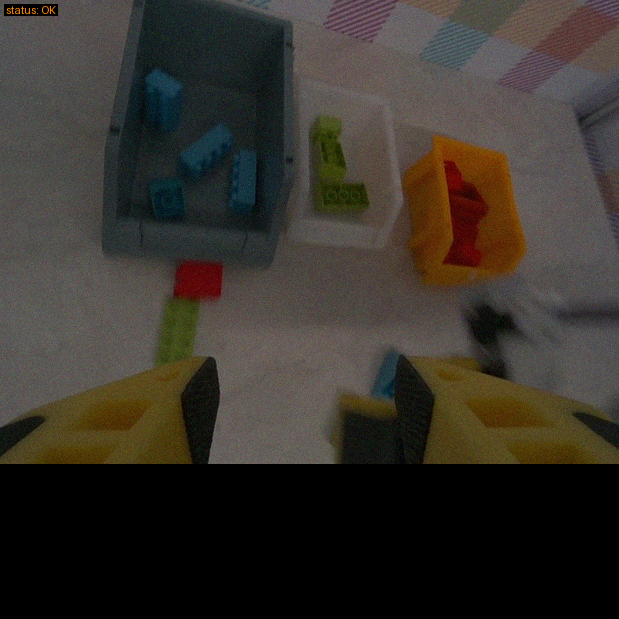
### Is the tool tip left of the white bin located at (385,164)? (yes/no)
Yes

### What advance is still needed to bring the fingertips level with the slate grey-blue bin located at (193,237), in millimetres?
239 millimeters

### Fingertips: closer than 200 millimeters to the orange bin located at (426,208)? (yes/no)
No

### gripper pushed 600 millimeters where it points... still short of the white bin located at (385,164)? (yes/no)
No

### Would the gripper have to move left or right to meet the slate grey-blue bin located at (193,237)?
Left

